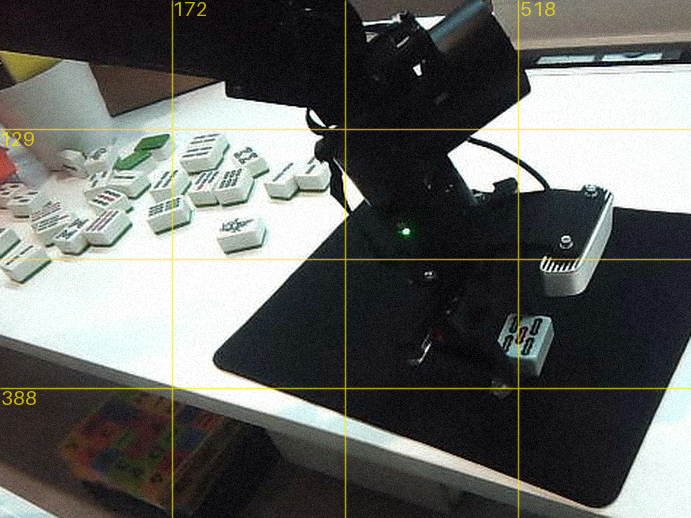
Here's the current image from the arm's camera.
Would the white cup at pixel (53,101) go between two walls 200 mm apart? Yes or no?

yes

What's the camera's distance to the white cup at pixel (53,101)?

906 mm

